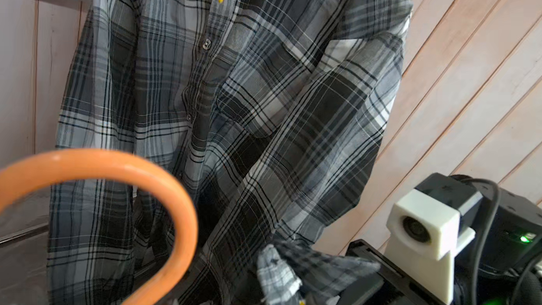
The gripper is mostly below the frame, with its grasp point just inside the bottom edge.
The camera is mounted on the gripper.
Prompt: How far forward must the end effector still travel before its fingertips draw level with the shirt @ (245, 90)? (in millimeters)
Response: 266 mm from the fingertips.

